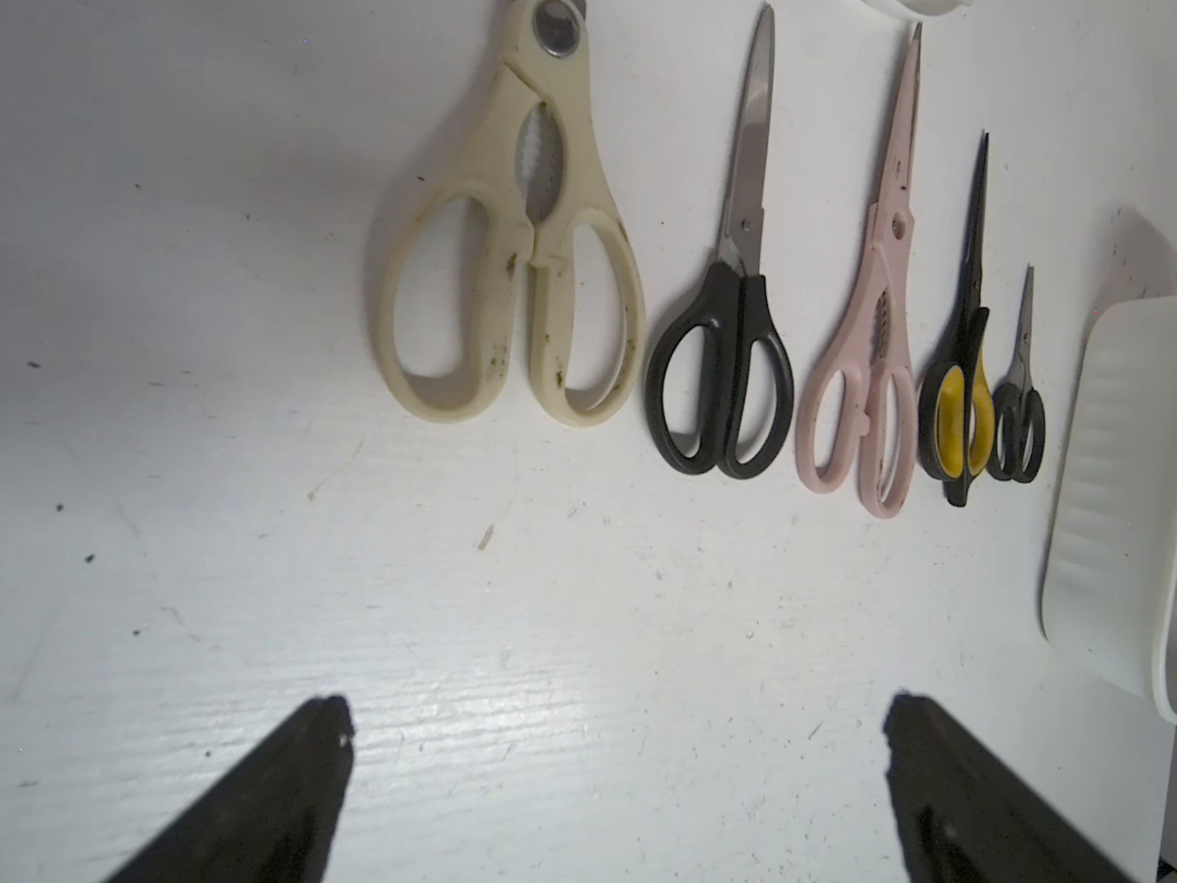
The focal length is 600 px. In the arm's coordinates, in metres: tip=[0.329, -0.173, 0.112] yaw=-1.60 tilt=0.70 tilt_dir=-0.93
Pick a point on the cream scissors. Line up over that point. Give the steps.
Cream scissors: pixel (545, 46)
Where the gripper would land: (440, 549)
Gap right in the picture ≈ 0.030 m
Gap up in the picture ≈ 0.139 m
Picture right, in the arm's axes = (cos(yaw), sin(yaw)) = (cos(-1.60), sin(-1.60)) = (-0.029, -1.000)
Picture up, in the arm's axes = (-sin(yaw), cos(yaw)) = (1.000, -0.029)
Move = gap right · picture right + gap up · picture up = 0.030 · (-0.029, -1.000) + 0.139 · (1.000, -0.029) = (0.138, -0.034) m
Target = tip + move = (0.329, -0.173) + (0.138, -0.034) = (0.467, -0.207) m
Distance to move = √(0.138² + (-0.034)²) = 0.142 m
Lined up before moving (within 0.02 m)? 0.142 ≥ 0.02, so no
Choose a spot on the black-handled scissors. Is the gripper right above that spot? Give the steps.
Black-handled scissors: pixel (728, 312)
Where the gripper would land: (440, 549)
Gap right in the picture ≈ 0.103 m
Gap up in the picture ≈ 0.068 m
Picture right, in the arm's axes = (cos(yaw), sin(yaw)) = (cos(-1.60), sin(-1.60)) = (-0.029, -1.000)
Picture up, in the arm's axes = (-sin(yaw), cos(yaw)) = (1.000, -0.029)
Move = gap right · picture right + gap up · picture up = 0.103 · (-0.029, -1.000) + 0.068 · (1.000, -0.029) = (0.065, -0.105) m
Target = tip + move = (0.329, -0.173) + (0.065, -0.105) = (0.394, -0.278) m
Distance to move = √(0.065² + (-0.105)²) = 0.123 m
Lined up (within 0.02 m)? 0.123 ≥ 0.02, so no
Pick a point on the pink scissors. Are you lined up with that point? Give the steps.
Pink scissors: pixel (870, 344)
Where the gripper would land: (440, 549)
Gap right in the picture ≈ 0.192 m
Gap up in the picture ≈ 0.057 m
Picture right, in the arm's axes = (cos(yaw), sin(yaw)) = (cos(-1.60), sin(-1.60)) = (-0.029, -1.000)
Picture up, in the arm's axes = (-sin(yaw), cos(yaw)) = (1.000, -0.029)
Move = gap right · picture right + gap up · picture up = 0.192 · (-0.029, -1.000) + 0.057 · (1.000, -0.029) = (0.051, -0.194) m
Target = tip + move = (0.329, -0.173) + (0.051, -0.194) = (0.380, -0.367) m
Distance to move = √(0.051² + (-0.194)²) = 0.201 m
Lined up (within 0.02 m)? 0.201 ≥ 0.02, so no
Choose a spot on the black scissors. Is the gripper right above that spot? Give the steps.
Black scissors: pixel (1017, 455)
Where the gripper would land: (440, 549)
Gap right in the picture ≈ 0.324 m
Gap up in the picture ≈ -0.004 m
Picture right, in the arm's axes = (cos(yaw), sin(yaw)) = (cos(-1.60), sin(-1.60)) = (-0.029, -1.000)
Picture up, in the arm's axes = (-sin(yaw), cos(yaw)) = (1.000, -0.029)
Move = gap right · picture right + gap up · picture up = 0.324 · (-0.029, -1.000) + (-0.004) · (1.000, -0.029) = (-0.013, -0.324) m
Target = tip + move = (0.329, -0.173) + (-0.013, -0.324) = (0.316, -0.497) m
Distance to move = √((-0.013)² + (-0.324)²) = 0.324 m
Lined up (within 0.02 m)? 0.324 ≥ 0.02, so no
